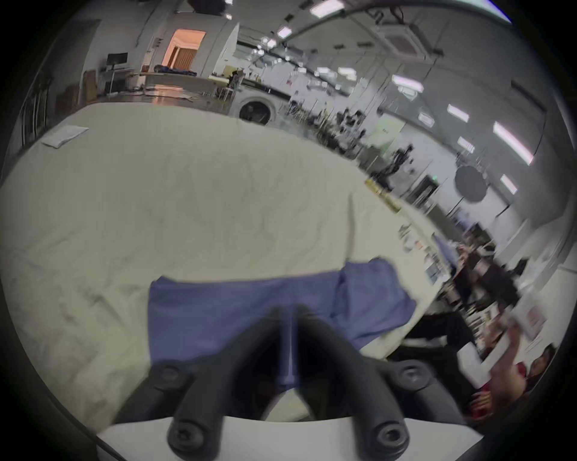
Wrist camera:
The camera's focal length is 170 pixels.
I'd like the distance from the camera to pixel (144, 188). Round it. Reply in plain English. The camera's distance to pixel (144, 188) comes out to 23 centimeters.
Is pixel (288, 209) out past 20 centimeters from the camera? Yes.
Pixel (287, 217) or pixel (263, 238): which one is farther away from the camera? Reply in plain English. Comparing how far pixel (287, 217) and pixel (263, 238) are from the camera, the farther is pixel (287, 217).
From the camera's point of view, is pixel (236, 231) more than 11 centimeters away? Yes.
